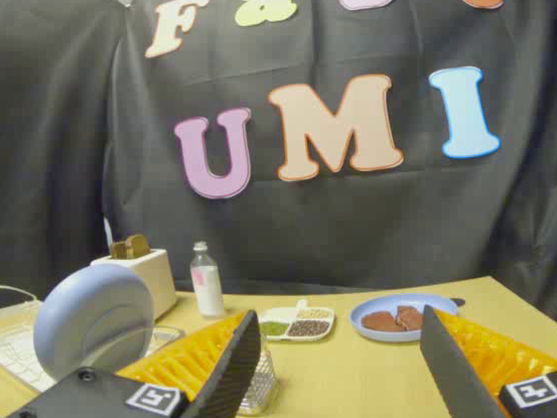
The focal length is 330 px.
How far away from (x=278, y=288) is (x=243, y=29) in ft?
3.395

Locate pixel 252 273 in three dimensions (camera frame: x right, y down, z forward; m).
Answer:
(-0.093, 0.246, 1.088)

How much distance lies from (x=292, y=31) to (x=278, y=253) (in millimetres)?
847

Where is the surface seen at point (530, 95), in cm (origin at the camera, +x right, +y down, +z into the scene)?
(69.4, -36.6, 67.5)

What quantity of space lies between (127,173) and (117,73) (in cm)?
48.5

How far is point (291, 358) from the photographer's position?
0.494m

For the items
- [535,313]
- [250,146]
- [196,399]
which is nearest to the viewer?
[196,399]

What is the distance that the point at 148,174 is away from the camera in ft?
3.706

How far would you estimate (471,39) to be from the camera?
30.24 inches

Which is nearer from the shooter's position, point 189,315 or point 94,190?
point 189,315

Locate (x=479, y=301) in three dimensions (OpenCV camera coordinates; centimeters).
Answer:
(41.7, 24.1, 58.6)

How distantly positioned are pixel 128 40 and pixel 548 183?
1.650 m

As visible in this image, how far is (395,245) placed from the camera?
93.8cm

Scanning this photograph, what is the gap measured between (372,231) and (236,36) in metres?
0.899

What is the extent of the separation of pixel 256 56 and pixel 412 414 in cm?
114.6

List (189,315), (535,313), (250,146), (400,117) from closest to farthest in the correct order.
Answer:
(535,313), (189,315), (400,117), (250,146)

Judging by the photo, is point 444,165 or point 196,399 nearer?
point 196,399

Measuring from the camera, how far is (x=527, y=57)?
0.667 m

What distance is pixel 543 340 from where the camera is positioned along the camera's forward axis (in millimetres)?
352

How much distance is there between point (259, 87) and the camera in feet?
3.320

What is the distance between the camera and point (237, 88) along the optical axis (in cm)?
103.5

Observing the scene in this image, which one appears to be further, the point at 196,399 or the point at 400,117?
the point at 400,117

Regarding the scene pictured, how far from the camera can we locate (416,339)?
1.540 ft
